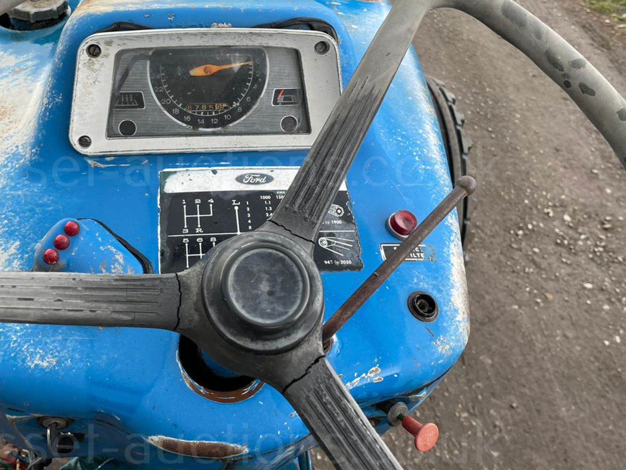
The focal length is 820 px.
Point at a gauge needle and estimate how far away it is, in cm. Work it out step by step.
Position in the image: (215, 68)
Edge pixels: (189, 73), (252, 61)
Size in pixels = sqrt((252 - 189)**2 + (73 - 61)**2) = 64 px
Actual size ~ 5.8 cm
Depth = focal length * actual size / size in pixels = 820 * 5.8 / 64 = 74.3 cm
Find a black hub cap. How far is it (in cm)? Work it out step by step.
Position in the image: (263, 292)
Edge pixels: (221, 244), (303, 338)
Size in pixels = sqrt((303 - 221)**2 + (338 - 244)**2) = 125 px
Actual size ~ 7.0 cm
Depth = focal length * actual size / size in pixels = 820 * 7.0 / 125 = 45.9 cm
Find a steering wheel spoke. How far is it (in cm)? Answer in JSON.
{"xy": [14, 297], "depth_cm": 45.9}
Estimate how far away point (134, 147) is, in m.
0.72
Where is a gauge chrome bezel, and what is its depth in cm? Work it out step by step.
Position in the image: (220, 141)
Edge pixels: (75, 99), (338, 78)
Size in pixels = sqrt((338 - 75)**2 + (99 - 78)**2) = 264 px
Actual size ~ 23.5 cm
Depth = focal length * actual size / size in pixels = 820 * 23.5 / 264 = 73.0 cm
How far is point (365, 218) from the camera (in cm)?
69.2
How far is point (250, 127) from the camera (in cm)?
73.5
